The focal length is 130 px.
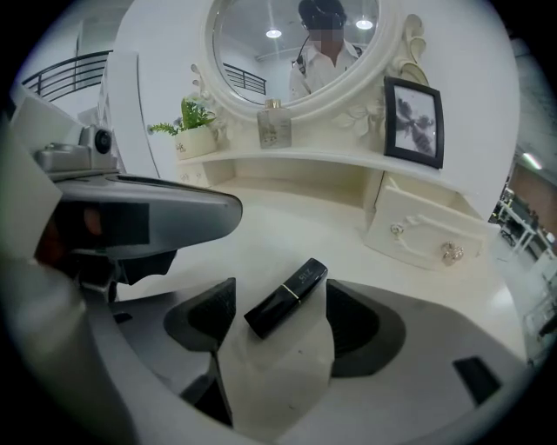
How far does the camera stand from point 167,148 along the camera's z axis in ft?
1.040

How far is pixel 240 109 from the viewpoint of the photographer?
278 millimetres

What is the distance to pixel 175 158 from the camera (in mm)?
322

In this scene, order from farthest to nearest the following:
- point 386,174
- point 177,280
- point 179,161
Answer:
point 179,161 > point 386,174 > point 177,280

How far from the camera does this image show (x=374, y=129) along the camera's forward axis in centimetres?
20.1

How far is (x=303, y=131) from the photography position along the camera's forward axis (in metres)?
0.263

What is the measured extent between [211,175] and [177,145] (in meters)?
0.137

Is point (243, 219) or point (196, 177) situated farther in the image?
point (196, 177)

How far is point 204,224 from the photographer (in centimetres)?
6.3

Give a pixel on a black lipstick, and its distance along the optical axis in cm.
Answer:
(287, 298), 8.8 cm

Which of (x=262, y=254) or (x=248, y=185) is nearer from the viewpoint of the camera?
(x=262, y=254)

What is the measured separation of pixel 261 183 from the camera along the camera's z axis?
0.340 meters

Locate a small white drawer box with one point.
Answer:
(426, 230)

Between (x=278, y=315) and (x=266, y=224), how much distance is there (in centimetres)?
13.2

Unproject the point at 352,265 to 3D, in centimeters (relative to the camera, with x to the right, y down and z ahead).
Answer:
(7.6, 5.0, 12.6)

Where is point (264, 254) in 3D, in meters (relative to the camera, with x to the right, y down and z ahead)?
(-0.019, 0.041, 0.151)

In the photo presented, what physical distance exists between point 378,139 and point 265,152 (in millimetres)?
231

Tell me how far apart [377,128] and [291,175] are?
0.227 metres

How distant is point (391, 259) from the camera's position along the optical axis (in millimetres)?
124
